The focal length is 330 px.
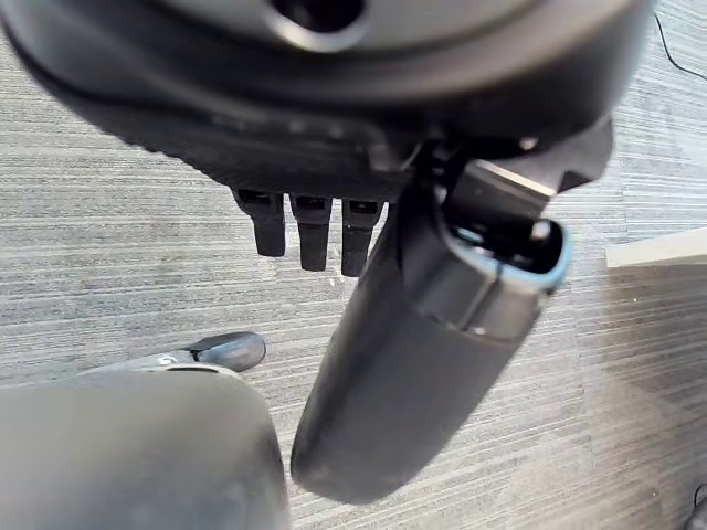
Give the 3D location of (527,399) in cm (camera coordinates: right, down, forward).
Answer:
(37.8, 28.9, 79.0)

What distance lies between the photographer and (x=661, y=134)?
42.41 inches

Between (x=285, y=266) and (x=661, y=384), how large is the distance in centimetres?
107.7

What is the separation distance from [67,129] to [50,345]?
371 millimetres

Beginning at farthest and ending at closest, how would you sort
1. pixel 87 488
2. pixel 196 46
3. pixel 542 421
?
pixel 542 421 > pixel 87 488 > pixel 196 46

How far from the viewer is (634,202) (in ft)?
3.249

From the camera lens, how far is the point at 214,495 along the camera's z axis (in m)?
0.122

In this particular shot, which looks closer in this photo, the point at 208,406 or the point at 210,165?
the point at 210,165

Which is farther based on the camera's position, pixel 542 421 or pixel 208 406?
pixel 542 421

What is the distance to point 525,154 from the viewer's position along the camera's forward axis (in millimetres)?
55

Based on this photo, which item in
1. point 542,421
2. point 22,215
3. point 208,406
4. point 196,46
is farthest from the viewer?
point 542,421

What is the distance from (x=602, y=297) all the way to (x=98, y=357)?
1.139m

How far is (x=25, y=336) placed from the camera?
1.744 feet

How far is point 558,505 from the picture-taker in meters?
0.785

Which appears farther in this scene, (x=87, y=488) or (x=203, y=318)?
(x=203, y=318)

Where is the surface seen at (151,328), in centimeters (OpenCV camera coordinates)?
(-37.8, 9.0, 58.7)

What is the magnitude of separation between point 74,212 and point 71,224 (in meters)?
0.022

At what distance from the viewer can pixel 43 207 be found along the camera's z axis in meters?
0.560

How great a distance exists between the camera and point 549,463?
0.790 metres

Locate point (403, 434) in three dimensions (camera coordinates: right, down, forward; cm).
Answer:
(0.8, 3.6, 7.6)

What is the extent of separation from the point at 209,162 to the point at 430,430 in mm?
73

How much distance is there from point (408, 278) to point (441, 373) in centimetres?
2.1

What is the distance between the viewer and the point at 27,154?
0.559m
